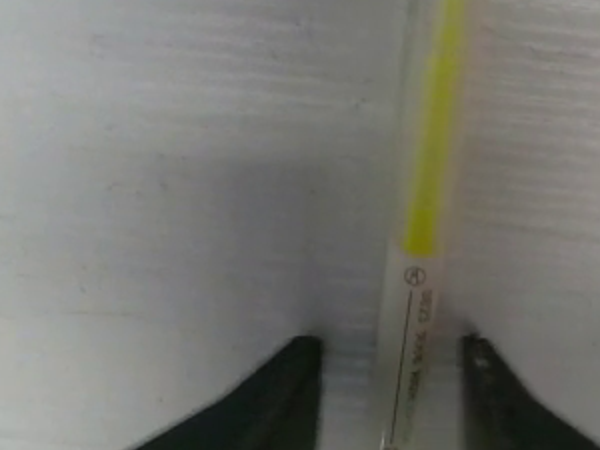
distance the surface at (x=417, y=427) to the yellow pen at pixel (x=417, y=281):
35 millimetres.
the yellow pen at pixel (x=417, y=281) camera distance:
139 millimetres.
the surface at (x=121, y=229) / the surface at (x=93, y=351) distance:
28 millimetres.
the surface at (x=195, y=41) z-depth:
126 millimetres.
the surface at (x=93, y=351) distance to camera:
156 millimetres.
